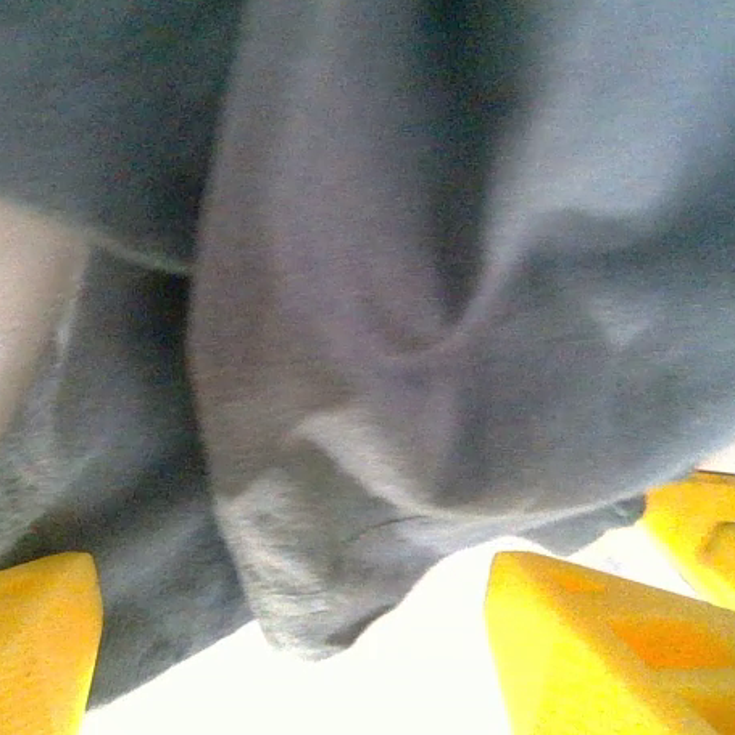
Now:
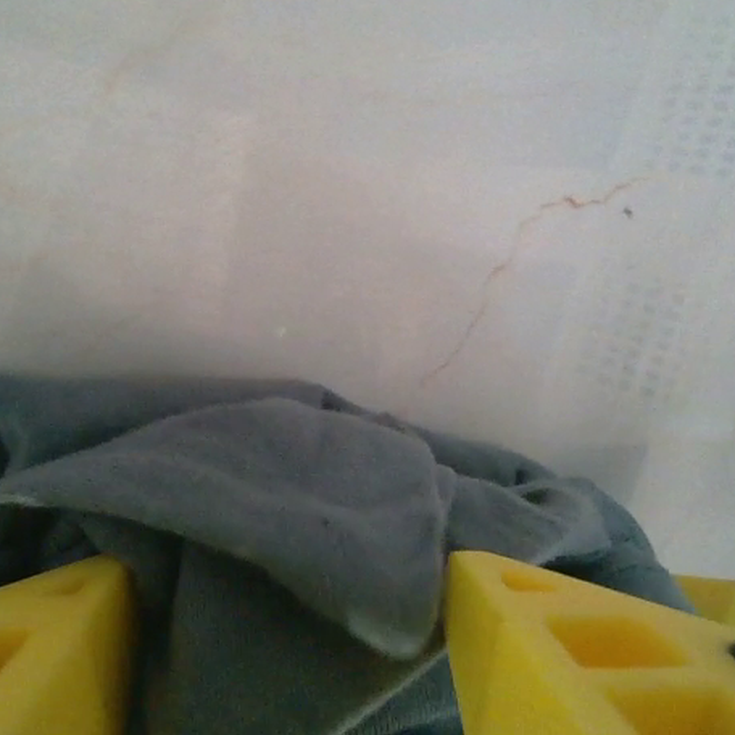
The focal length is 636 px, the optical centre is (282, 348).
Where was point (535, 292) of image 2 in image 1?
out of view
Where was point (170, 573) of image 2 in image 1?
moved
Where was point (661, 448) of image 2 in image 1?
out of view
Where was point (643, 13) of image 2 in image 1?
out of view
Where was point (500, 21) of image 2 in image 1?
out of view
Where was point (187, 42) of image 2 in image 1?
out of view
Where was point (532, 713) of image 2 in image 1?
on the gripper
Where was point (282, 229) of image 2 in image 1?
out of view
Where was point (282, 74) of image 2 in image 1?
out of view
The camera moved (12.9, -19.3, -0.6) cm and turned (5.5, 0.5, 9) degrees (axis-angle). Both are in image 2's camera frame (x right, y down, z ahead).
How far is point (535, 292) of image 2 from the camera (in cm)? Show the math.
In image 1: out of view, so can't triangulate
Depth by eye: about 20.7 cm
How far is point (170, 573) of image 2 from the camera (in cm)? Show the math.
In image 1: it moved, so can't triangulate
Depth by eye: about 8.6 cm
